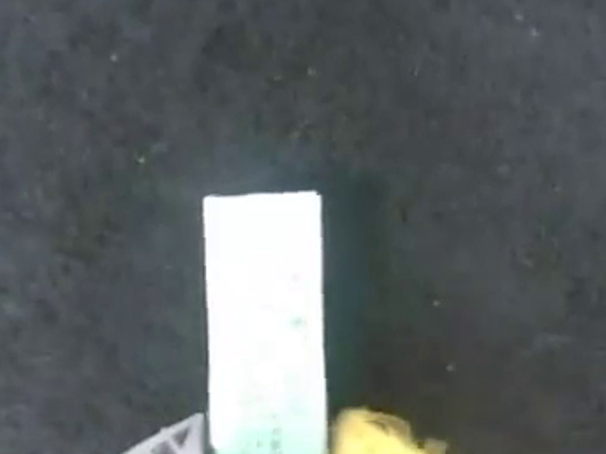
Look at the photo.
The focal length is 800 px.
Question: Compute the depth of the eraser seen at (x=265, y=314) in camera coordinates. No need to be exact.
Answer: 11 cm.

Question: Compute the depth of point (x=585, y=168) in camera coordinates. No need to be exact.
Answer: 13 cm.

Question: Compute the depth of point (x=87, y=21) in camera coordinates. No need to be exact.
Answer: 13 cm.

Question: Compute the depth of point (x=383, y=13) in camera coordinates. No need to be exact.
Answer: 13 cm.

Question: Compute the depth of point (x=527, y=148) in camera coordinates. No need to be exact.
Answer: 13 cm.

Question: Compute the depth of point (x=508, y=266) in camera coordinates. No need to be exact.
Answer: 13 cm.

